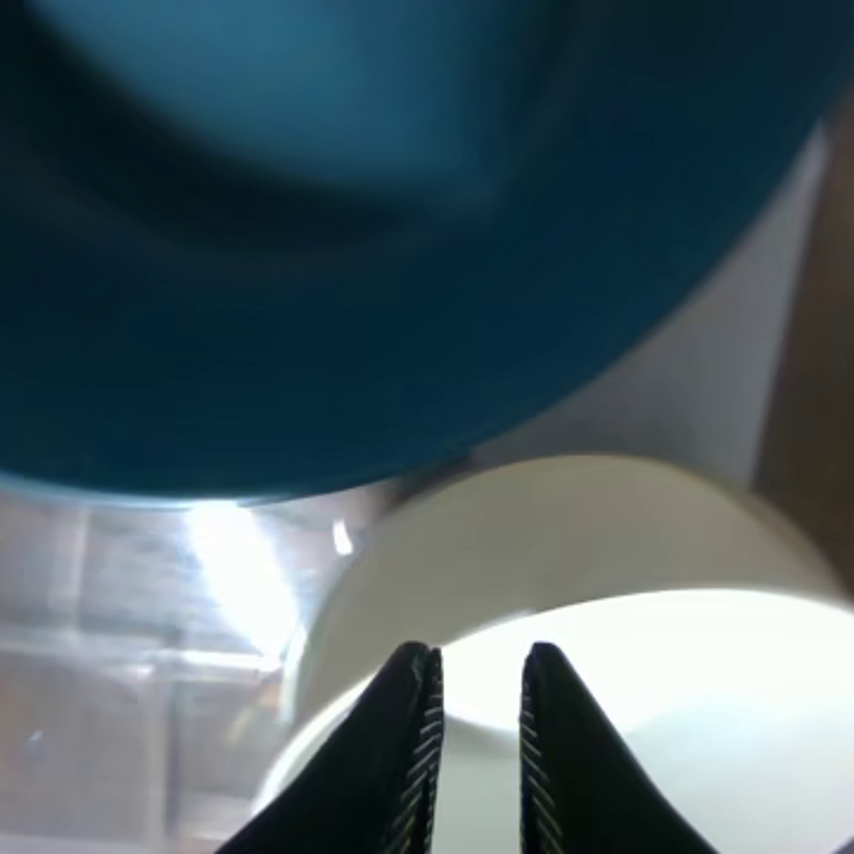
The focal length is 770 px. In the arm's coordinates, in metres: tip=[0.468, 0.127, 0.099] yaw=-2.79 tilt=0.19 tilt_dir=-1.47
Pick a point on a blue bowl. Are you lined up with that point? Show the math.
Blue bowl: pixel (112, 316)
Going straight down, the gripper lands at: (462, 579)
Offset right in the picture ≈ -0.058 m
Offset up in the picture ≈ 0.043 m
Picture right, in the arm's axes = (cos(yaw), sin(yaw)) = (cos(-2.79), sin(-2.79)) = (-0.939, -0.344)
Picture up, in the arm's axes = (-sin(yaw), cos(yaw)) = (0.344, -0.939)
Move = offset right × picture right + offset up × picture up = -0.058 × (-0.939, -0.344) + 0.043 × (0.344, -0.939) = (0.069, -0.020) m
New position = tip + move = (0.468, 0.127) + (0.069, -0.020) = (0.537, 0.107) m
Distance to move = √(0.069² + (-0.020)²) = 0.072 m
Lined up (within 0.02 m)? 0.072 ≥ 0.02, so no
